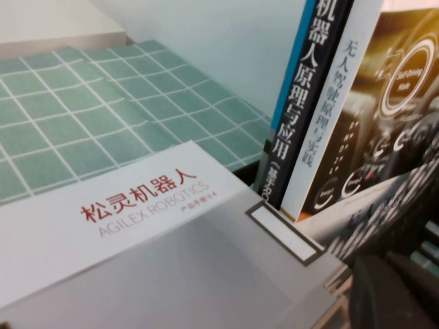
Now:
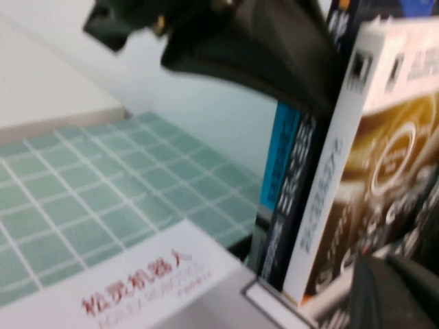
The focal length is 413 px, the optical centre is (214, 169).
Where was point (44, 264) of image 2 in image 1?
[40, 181]
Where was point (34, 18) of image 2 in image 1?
out of view
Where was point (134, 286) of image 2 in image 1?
[137, 198]
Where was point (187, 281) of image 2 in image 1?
[191, 198]
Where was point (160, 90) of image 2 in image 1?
[166, 16]
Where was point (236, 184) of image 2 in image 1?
[240, 120]
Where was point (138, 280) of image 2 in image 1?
[141, 194]
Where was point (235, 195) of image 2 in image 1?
[239, 130]
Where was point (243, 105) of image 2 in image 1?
[253, 36]
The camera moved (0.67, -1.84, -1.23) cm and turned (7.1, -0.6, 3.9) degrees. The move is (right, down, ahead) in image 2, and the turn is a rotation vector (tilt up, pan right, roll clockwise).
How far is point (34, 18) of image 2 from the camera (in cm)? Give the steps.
Match in image 1: out of view, so can't triangulate
Depth ≈ 86.6 cm
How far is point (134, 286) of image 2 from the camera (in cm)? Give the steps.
Match in image 1: (137, 198)
Lens distortion: small
Corrected for the turn = (137, 198) rotated by (-7.1, 0.6, -3.9) degrees = (144, 255)
Parallax in y = 255 − 286 = -31 px
Pixels from centre = 255 − 169 = 86 px
Depth = (focal length × move down − pixels from centre × move ahead) / parallax = (413 × (-1.84) − 86 × (-1.23)) / (-31) = (-759.92 − (-105.78)) / (-31) = -654.14 / (-31) = 21.1 cm
